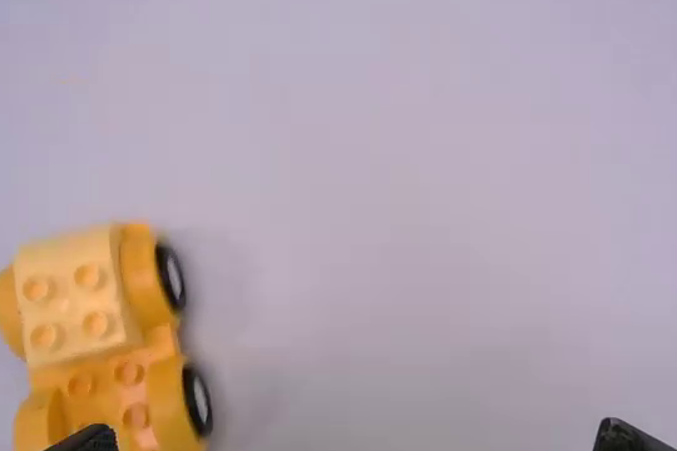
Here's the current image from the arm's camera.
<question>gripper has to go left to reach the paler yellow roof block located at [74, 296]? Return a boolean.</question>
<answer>true</answer>
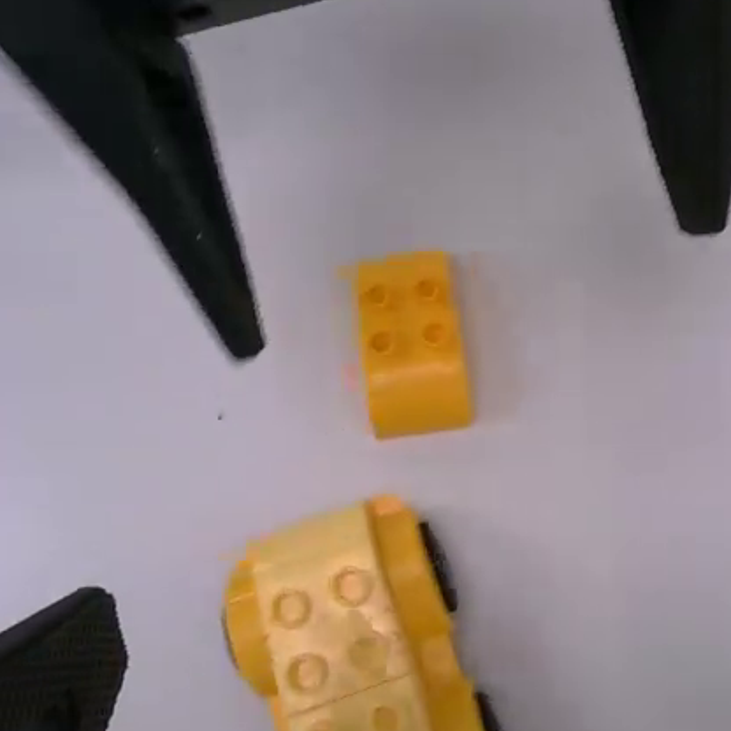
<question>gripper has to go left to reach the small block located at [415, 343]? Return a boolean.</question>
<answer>true</answer>
